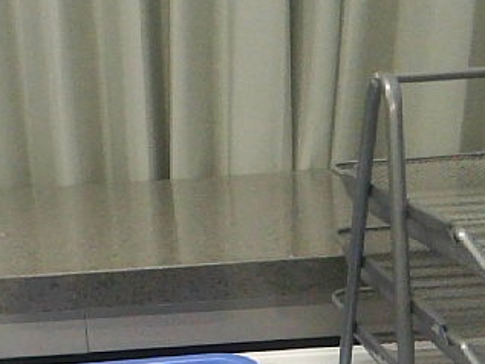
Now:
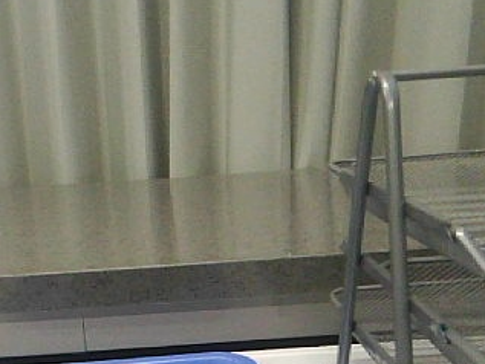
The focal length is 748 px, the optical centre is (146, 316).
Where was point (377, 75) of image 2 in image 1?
[379, 77]
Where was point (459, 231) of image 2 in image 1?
[461, 232]
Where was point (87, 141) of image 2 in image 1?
[90, 142]
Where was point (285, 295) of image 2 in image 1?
[287, 297]
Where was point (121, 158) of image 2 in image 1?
[123, 159]
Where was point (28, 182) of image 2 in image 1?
[30, 184]
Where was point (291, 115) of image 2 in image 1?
[293, 116]
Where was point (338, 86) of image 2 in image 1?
[340, 87]
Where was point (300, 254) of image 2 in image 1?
[302, 256]
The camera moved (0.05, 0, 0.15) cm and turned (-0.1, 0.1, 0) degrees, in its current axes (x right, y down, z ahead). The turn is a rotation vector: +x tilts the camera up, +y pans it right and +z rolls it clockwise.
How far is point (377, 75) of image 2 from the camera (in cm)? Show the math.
In image 1: (379, 77)
Lens distortion: small
Without the rotation = (379, 77) rotated by (0.1, -0.1, 0) degrees = (378, 76)
Parallax in x = 378 - 377 = 1 px, too small to triangulate
Depth: about 46.1 cm
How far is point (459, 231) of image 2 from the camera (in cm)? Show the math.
In image 1: (461, 232)
Lens distortion: small
Without the rotation = (461, 232) rotated by (0.1, -0.1, 0) degrees = (460, 231)
Parallax in x = 460 - 459 = 1 px, too small to triangulate
Depth: about 38.8 cm
